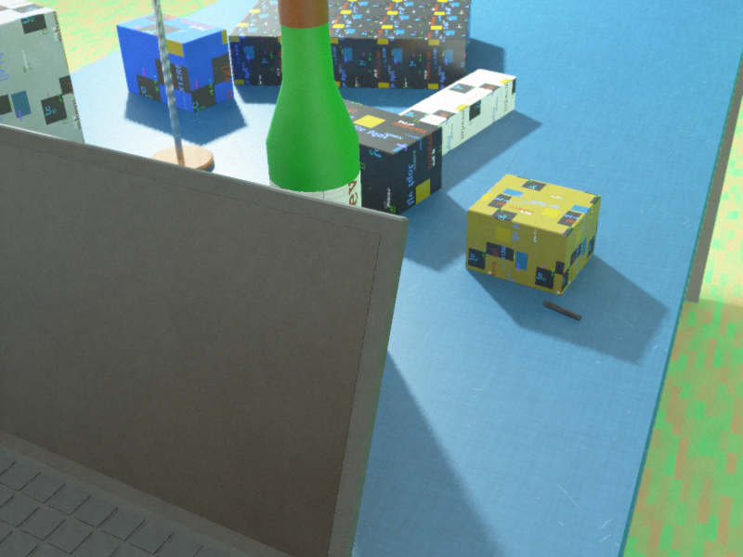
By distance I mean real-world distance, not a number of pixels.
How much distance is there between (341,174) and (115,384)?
189mm

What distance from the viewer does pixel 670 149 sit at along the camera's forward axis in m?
0.857

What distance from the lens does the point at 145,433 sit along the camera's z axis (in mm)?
459

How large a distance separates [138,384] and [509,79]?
605 mm

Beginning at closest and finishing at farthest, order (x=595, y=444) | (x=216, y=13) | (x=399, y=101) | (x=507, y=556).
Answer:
(x=507, y=556)
(x=595, y=444)
(x=399, y=101)
(x=216, y=13)

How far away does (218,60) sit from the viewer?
97.1 cm

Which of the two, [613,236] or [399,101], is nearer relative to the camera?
[613,236]

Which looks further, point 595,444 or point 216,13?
point 216,13

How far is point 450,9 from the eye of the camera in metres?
1.074

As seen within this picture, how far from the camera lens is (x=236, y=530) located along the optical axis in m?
0.440

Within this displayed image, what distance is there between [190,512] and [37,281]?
0.501ft

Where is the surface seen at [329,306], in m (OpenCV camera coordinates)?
(-0.019, 0.013, 0.400)

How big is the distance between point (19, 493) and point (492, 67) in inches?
30.73

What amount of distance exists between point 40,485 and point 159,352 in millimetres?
111

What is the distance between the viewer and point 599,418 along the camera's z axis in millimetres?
535

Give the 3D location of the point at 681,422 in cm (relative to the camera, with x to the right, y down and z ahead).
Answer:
(50.0, 23.3, 140.8)

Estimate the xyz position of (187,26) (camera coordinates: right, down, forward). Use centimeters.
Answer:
(-20.6, -28.2, 97.6)

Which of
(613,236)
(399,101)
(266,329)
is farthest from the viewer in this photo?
(399,101)

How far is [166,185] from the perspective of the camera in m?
0.433

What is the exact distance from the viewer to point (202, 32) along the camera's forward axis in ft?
3.131

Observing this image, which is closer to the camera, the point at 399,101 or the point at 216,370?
the point at 216,370

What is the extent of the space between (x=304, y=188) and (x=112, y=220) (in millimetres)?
135

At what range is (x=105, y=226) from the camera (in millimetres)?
454
